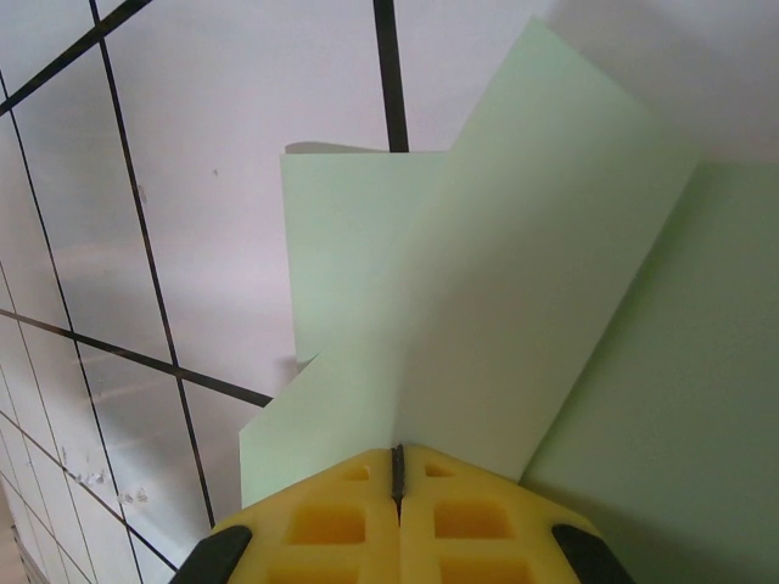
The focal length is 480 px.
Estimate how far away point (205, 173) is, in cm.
11.4
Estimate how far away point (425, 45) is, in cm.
6.9
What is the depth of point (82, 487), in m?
0.28
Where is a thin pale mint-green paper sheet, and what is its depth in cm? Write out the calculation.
Location: (466, 347)
Opposite edges: (391, 262), (570, 388)
Size in the image = √((570 - 391)² + (388 - 262)²) = 219 px
True size ≈ 3.4 cm
Distance = focal length · true size / size in the image = 480 · 3.4 / 219 = 7.5 cm
